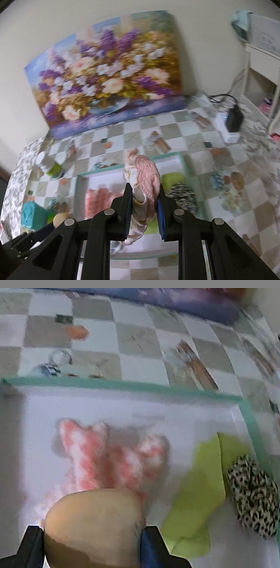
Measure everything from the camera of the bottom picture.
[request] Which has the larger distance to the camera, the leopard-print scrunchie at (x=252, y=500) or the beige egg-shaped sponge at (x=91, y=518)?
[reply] the leopard-print scrunchie
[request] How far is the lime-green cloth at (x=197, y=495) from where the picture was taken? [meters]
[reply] ~0.268 meters
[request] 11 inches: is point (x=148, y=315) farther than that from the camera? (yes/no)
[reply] yes
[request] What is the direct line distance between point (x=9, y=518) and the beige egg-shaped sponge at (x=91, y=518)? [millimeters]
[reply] ~139 millimeters
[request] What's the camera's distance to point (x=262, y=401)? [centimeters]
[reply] ~40.9 centimeters
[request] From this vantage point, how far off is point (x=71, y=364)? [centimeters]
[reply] ~32.1 centimeters
